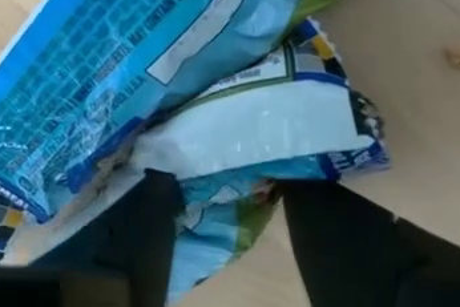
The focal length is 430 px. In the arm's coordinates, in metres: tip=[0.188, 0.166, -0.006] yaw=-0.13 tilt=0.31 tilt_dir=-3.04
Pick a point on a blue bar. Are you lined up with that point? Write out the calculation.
Blue bar: at (201, 37)
Going straight down, the gripper lands at: (231, 179)
Error right in the picture ≈ -0.004 m
Error up in the picture ≈ 0.040 m
Picture right, in the arm's axes = (cos(yaw), sin(yaw)) = (cos(-0.13), sin(-0.13)) = (0.992, -0.130)
Picture up, in the arm's axes = (-sin(yaw), cos(yaw)) = (0.130, 0.992)
Move = error right × picture right + error up × picture up = -0.004 × (0.992, -0.130) + 0.040 × (0.130, 0.992) = (0.001, 0.040) m
Target = tip + move = (0.188, 0.166) + (0.001, 0.040) = (0.189, 0.206) m
Distance to move = √(0.001² + 0.040²) = 0.040 m
Lined up (within 0.02 m)? 0.040 ≥ 0.02, so no
